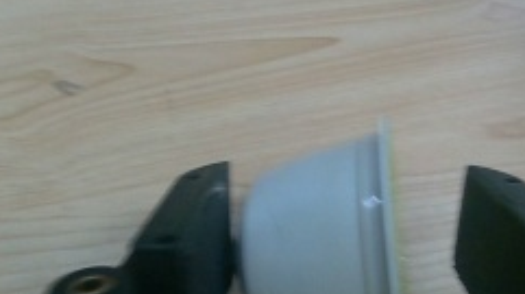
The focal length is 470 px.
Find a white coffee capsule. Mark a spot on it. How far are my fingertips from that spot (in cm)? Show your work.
Where the fingertips would meet: at (343, 219), depth ≈ 11.4 cm
White coffee capsule: at (321, 253), depth ≈ 8.0 cm
Ahead = object depth − fingertip depth = 8.0 − 11.4 = -3.4 cm
Right of the fingertips ≈ -0.6 cm
Down from the fingertips ≈ 0.4 cm
Straight-line distance = √(ahead² + right² + down²) = √((-3.4)² + (-0.6)² + 0.4²) = 3.5 cm
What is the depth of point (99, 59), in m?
0.162
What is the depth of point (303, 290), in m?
0.088
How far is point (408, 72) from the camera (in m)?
0.168
